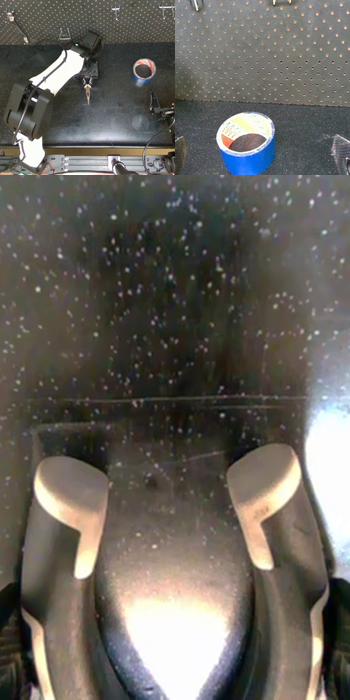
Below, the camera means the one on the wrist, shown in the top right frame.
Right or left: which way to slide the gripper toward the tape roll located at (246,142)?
Left.
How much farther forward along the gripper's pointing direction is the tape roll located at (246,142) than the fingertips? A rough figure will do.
14 cm.
